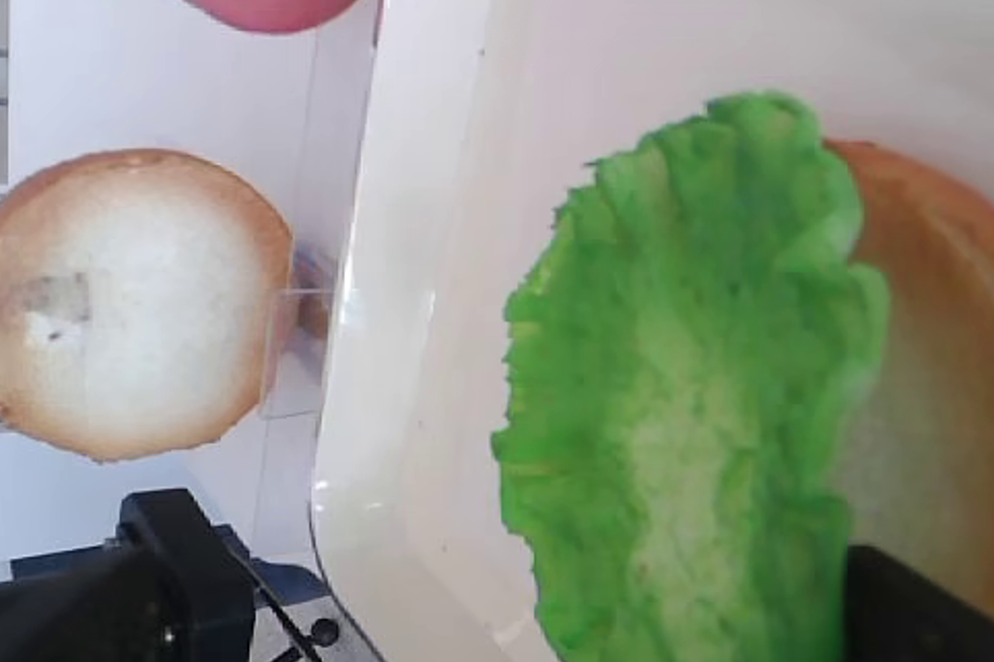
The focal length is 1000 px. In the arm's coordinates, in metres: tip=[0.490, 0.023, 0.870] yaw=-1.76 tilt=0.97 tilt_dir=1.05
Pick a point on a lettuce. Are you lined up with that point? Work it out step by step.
Lettuce: pixel (698, 324)
Spot straight below the gripper: (576, 592)
Gap right in the picture ~ 0.013 m
Gap up in the picture ~ 0.035 m
Picture right, in the arm's axes = (cos(yaw), sin(yaw)) = (cos(-1.76), sin(-1.76)) = (-0.188, -0.982)
Picture up, in the arm's axes = (-sin(yaw), cos(yaw)) = (0.982, -0.188)
Move = gap right * picture right + gap up * picture up = 0.013 * (-0.188, -0.982) + 0.035 * (0.982, -0.188) = (0.032, -0.019) m
Goal = tip + move = (0.490, 0.023) + (0.032, -0.019) = (0.522, 0.004) m
Distance to move = sqrt(0.032**2 + (-0.019)**2) = 0.037 m
Lined up (within 0.02 m)? 0.037 >= 0.02, so no
